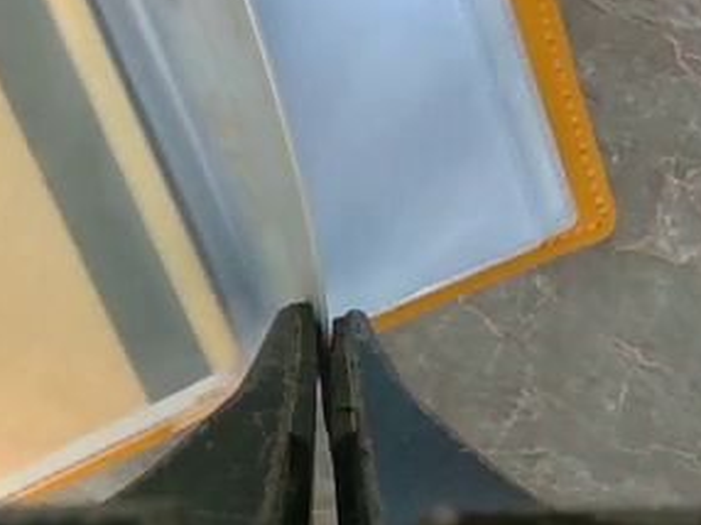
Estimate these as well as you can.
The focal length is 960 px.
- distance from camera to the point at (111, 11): 16.5 centimetres
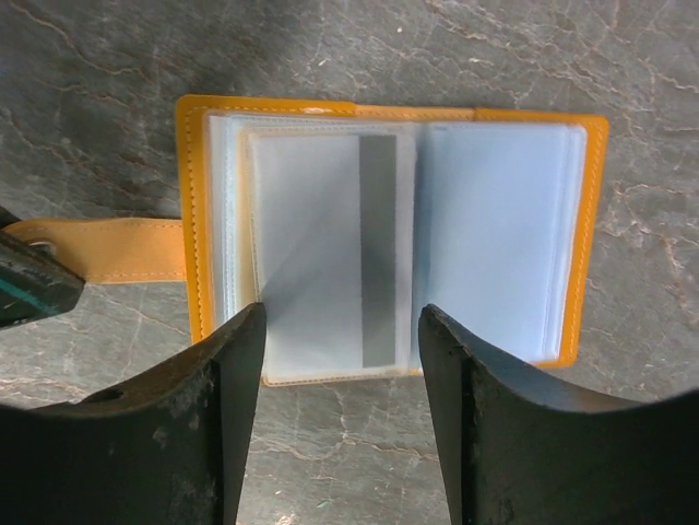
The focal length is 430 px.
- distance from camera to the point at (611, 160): 17.3 centimetres
